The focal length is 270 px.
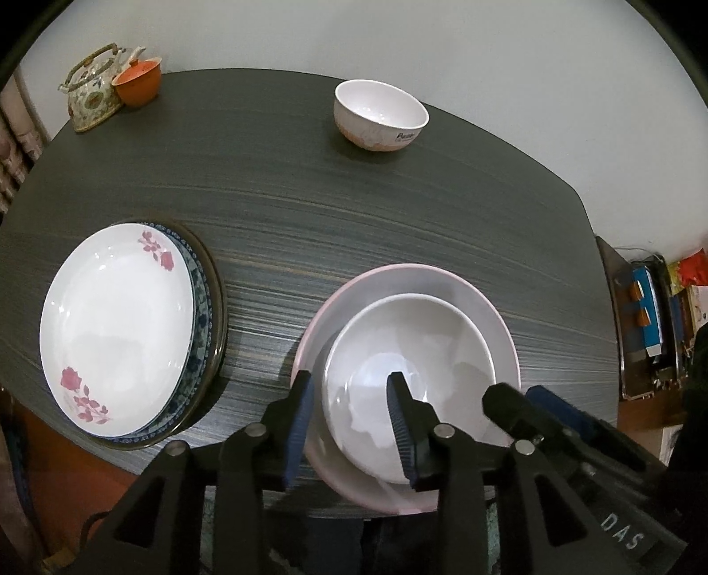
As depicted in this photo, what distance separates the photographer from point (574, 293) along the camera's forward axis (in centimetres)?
33.9

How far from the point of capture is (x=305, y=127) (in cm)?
29.9

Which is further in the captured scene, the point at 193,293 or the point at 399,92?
the point at 399,92

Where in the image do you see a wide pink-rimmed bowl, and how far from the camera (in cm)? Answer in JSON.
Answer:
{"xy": [487, 309], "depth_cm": 16.6}

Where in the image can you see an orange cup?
(138,83)

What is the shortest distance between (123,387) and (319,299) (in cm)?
18.4

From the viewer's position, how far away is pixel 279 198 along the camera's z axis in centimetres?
25.4

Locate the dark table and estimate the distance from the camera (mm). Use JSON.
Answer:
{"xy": [309, 212], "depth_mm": 256}

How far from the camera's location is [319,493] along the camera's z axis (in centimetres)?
17.6

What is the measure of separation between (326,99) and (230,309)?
326mm

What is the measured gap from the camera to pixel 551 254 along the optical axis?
347 mm

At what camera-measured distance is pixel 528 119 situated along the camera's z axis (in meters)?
0.37

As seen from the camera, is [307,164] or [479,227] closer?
[307,164]

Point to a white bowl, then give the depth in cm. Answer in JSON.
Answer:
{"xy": [411, 354], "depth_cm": 17.9}

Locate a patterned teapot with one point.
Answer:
[91, 94]

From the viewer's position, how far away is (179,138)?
0.25 meters

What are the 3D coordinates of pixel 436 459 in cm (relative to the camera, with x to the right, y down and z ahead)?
(2.4, 5.0, 6.6)

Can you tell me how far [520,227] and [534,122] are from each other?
263mm

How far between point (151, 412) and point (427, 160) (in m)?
0.40

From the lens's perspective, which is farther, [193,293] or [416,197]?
[416,197]

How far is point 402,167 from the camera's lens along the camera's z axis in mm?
311

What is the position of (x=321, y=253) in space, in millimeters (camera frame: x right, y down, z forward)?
(-30, -31, 245)
